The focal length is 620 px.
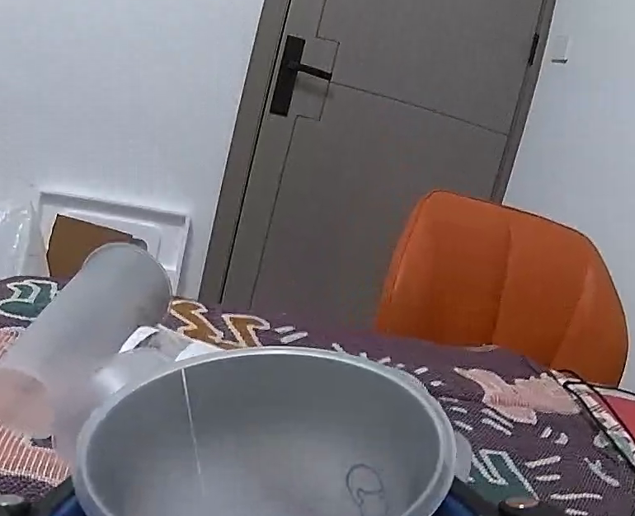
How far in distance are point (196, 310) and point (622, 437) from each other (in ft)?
1.476

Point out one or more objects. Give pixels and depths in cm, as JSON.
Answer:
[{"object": "door", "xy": [406, 48], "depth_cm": 174.7}, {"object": "frosted translucent plastic cup", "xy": [266, 476], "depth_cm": 14.7}, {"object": "orange chair", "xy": [505, 286], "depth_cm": 98.9}]

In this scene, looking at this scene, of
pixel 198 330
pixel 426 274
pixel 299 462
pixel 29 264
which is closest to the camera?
pixel 299 462

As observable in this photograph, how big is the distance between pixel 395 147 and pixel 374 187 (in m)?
0.136

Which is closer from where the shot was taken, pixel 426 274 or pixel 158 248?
pixel 426 274

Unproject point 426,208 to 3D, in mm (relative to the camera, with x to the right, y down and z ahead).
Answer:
(166, -77, 925)

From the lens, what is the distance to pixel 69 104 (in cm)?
163.3

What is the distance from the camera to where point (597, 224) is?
4.723ft

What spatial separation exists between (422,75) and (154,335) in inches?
61.98

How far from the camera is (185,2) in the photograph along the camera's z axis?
161.6 centimetres

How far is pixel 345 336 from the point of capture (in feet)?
2.134

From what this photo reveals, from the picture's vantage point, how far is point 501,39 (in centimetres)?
179.1

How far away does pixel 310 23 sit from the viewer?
66.02 inches

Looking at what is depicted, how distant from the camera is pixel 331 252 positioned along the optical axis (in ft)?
6.169

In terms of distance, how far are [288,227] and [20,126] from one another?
0.856m

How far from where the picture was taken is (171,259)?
1.769 meters

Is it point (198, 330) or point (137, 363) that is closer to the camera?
point (137, 363)

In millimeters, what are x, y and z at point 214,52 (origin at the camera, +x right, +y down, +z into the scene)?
(-285, -593, 1673)
